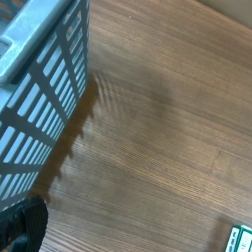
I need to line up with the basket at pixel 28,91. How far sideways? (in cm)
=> I'd say 9.0 centimetres to the left.
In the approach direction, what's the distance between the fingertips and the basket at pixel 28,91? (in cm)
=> The basket at pixel 28,91 is 7.8 centimetres ahead.
